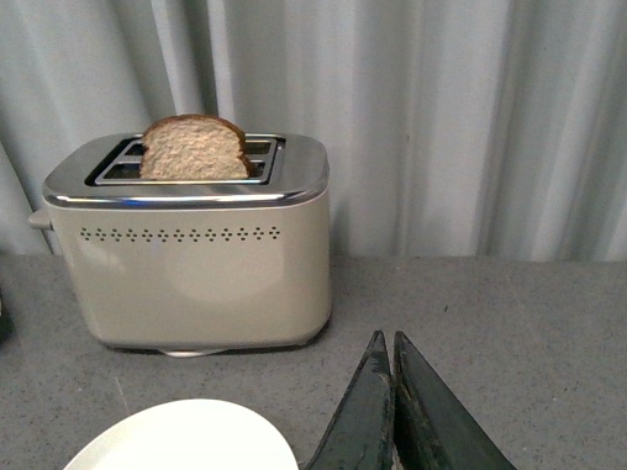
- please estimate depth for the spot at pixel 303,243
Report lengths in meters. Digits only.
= 0.435
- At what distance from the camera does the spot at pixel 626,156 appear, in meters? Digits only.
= 0.586
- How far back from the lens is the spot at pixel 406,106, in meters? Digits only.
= 0.593
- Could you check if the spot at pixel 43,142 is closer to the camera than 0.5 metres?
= nope
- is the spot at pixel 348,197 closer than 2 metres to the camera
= yep
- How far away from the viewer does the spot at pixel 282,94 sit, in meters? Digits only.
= 0.606
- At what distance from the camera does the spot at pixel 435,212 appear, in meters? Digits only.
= 0.642
